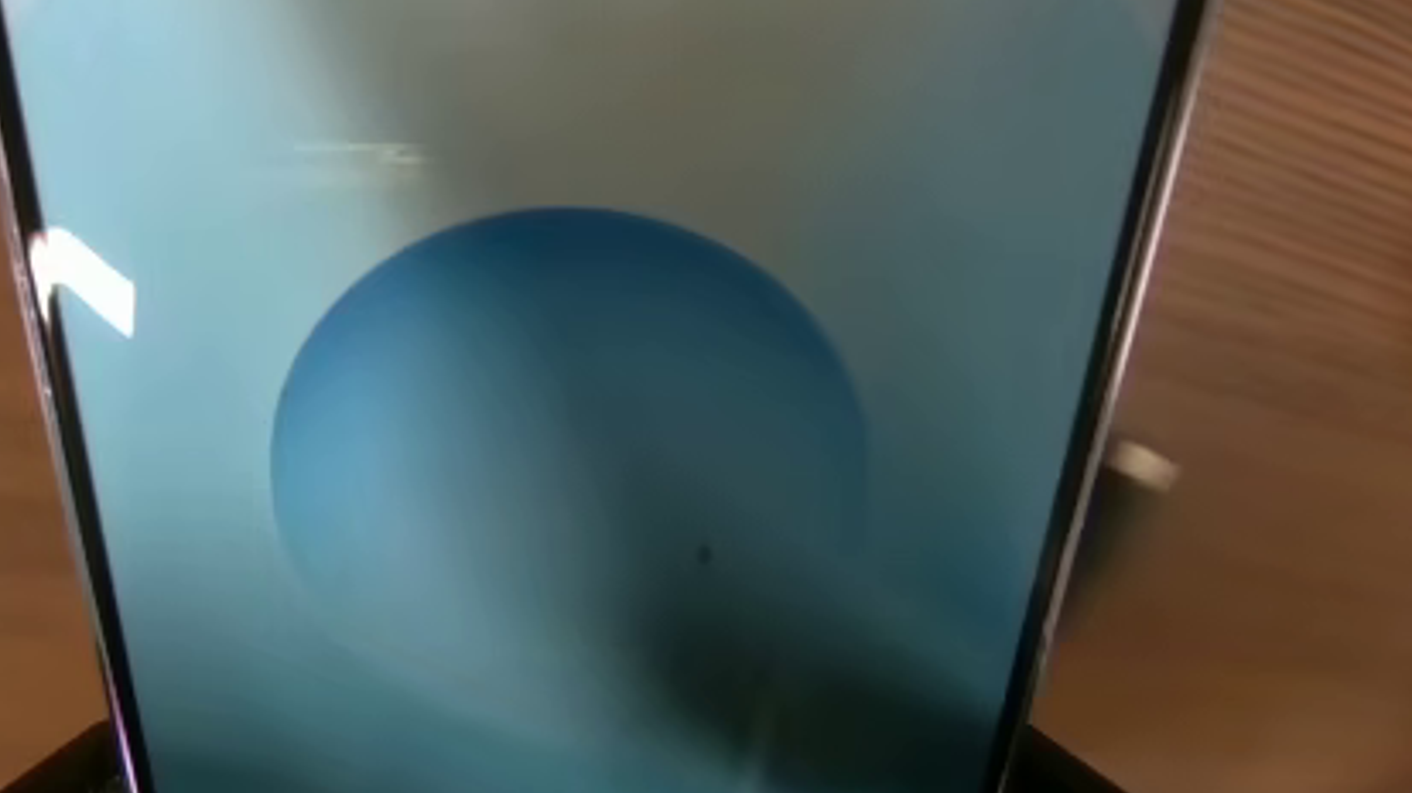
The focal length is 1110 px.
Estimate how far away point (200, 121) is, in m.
0.066
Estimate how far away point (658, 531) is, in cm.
7.8
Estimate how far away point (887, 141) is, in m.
0.067
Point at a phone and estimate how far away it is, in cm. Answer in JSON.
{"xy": [586, 104], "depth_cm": 6.6}
